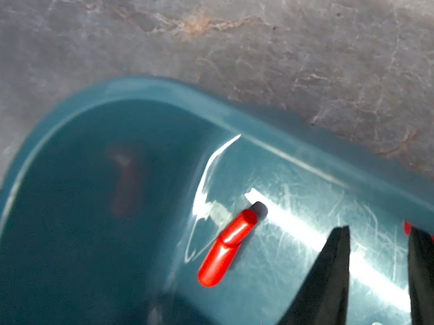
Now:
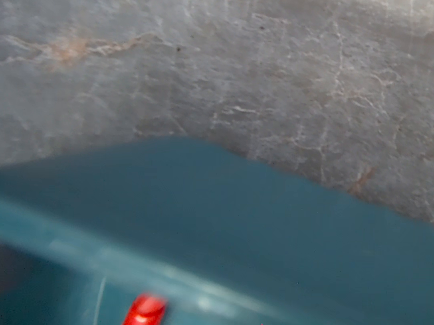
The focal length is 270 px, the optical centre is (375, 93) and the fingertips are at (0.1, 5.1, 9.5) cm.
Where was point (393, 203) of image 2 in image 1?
[432, 162]
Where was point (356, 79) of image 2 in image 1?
[409, 57]
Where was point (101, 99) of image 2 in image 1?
[213, 63]
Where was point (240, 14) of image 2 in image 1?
[323, 4]
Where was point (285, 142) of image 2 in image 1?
[348, 105]
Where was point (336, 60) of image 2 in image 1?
[394, 42]
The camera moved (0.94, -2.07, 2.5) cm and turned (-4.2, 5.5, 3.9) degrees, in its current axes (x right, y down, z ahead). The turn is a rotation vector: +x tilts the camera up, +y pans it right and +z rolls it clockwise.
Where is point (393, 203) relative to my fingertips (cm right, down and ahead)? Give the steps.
Same point in image 1: (432, 162)
Lens distortion: small
Without the rotation = (432, 162) rotated by (4.2, -5.5, -3.9) degrees = (408, 137)
Disparity in y = 137 - 203 = -66 px
Pixels from centre = 137 - 93 = 44 px
Depth = (focal length * move down - pixels from centre * move ahead) / disparity = (270 * (-2.07) - 44 * 2.5) / (-66) = (-558.9 - 110) / (-66) = -668.9 / (-66) = 10.1 cm
Right of the camera: about 0.7 cm
Down from the camera: about 3.8 cm
Offset = (right, down, depth) - fingertips = (0.7, 3.8, 10.1) - (0.1, 5.1, 9.5) = (0.6, -1.3, 0.6) cm
Between the fingers? maybe
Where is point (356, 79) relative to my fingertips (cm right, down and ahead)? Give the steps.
Same point in image 1: (409, 57)
Lens distortion: small
Without the rotation = (409, 57) rotated by (4.2, -5.5, -3.9) degrees = (380, 36)
Disparity in y = 36 - 79 = -43 px
Pixels from centre = 36 - 93 = -57 px
Depth = (focal length * move down - pixels from centre * move ahead) / disparity = (270 * (-2.07) - (-57) * 2.5) / (-43) = (-558.9 - (-142.5)) / (-43) = -416.4 / (-43) = 9.7 cm
Right of the camera = (x - centre x) * depth / focal length = (356 - 375) * 9.7 / 270 = -0.7 cm
Down from the camera = (y - centre y) * depth / focal length = (79 - 93) * 9.7 / 270 = -0.5 cm
Offset = (right, down, depth) - fingertips = (-0.7, -0.5, 9.7) - (0.1, 5.1, 9.5) = (-0.8, -5.6, 0.2) cm
Between the fingers? no
